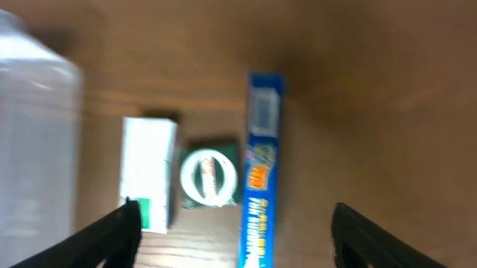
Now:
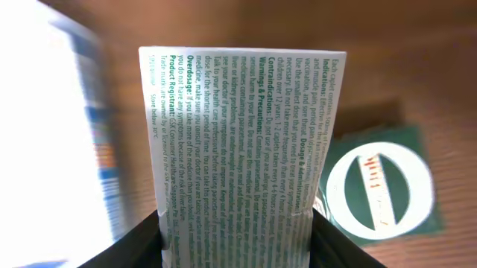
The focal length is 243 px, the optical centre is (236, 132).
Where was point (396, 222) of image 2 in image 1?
[216, 196]
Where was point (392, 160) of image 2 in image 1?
[217, 161]
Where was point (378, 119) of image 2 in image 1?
[226, 142]
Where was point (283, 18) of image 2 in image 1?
[184, 81]
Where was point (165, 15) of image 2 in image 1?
[123, 69]
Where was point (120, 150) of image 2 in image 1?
[80, 138]
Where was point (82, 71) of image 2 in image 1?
[70, 90]
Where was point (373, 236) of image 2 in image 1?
[203, 202]
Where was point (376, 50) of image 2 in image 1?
[229, 105]
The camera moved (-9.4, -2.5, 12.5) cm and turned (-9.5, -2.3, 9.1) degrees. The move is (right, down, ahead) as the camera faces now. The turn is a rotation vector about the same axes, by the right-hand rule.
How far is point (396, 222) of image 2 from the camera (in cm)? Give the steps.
Same point in image 1: (216, 196)
Lens distortion: small
Corrected for the turn = (216, 196) rotated by (9.5, 2.3, -9.1) degrees = (233, 156)
Disparity in x = 233 - 396 = -163 px
Pixels from centre = 233 - 236 = -3 px
Depth = (focal length × move right - pixels from centre × move ahead) / disparity = (243 × (-9.4) - (-3) × 12.5) / (-163) = (-2284.2 - (-37.5)) / (-163) = -2246.7 / (-163) = 13.8 cm
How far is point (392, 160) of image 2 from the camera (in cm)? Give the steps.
Same point in image 1: (217, 161)
Lens distortion: small
Corrected for the turn = (217, 161) rotated by (9.5, 2.3, -9.1) degrees = (228, 123)
Disparity in x = 228 - 392 = -164 px
Pixels from centre = 228 - 236 = -8 px
Depth = (focal length × move right - pixels from centre × move ahead) / disparity = (243 × (-9.4) - (-8) × 12.5) / (-164) = (-2284.2 - (-100)) / (-164) = -2184.2 / (-164) = 13.3 cm
